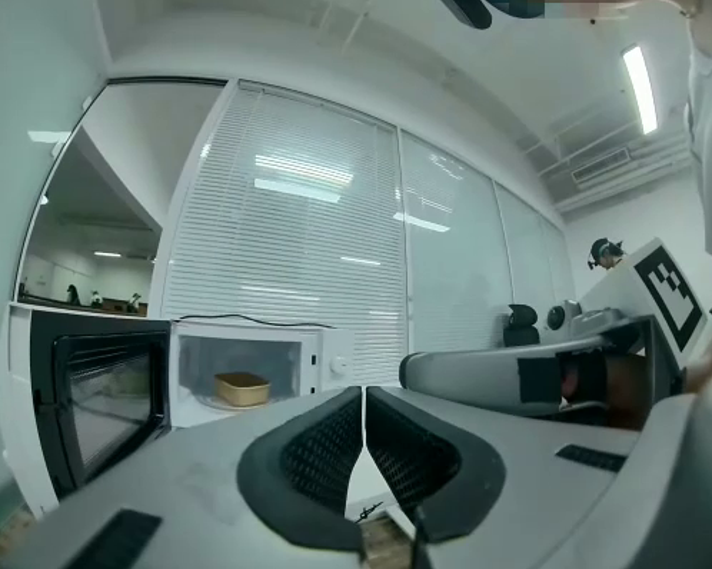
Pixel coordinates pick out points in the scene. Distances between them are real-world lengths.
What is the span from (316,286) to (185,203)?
2.208ft

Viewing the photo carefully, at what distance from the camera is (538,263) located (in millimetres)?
1847

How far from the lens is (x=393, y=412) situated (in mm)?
85

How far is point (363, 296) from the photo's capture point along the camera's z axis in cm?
99.2

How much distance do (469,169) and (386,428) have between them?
2082 mm

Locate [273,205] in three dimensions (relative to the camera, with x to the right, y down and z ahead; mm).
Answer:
(-369, -356, 903)

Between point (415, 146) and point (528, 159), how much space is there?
8.093 feet

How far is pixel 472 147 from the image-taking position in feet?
5.568

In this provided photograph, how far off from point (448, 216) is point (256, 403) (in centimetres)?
143.2

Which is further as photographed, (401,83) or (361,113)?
(401,83)

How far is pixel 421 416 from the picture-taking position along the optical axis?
0.074 metres

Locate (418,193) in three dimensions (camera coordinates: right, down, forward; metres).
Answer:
(0.388, -0.569, 1.262)

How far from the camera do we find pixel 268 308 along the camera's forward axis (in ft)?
2.694

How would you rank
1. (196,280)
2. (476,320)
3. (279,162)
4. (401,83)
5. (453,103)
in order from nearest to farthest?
(196,280)
(279,162)
(476,320)
(401,83)
(453,103)

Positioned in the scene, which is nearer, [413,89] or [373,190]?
[373,190]

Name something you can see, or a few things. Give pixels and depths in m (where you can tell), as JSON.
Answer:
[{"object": "microwave", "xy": [329, 368], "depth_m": 0.480}, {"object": "food container", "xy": [242, 388]}]

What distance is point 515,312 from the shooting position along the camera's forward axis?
4.308 feet

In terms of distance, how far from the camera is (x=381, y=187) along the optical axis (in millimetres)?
1158
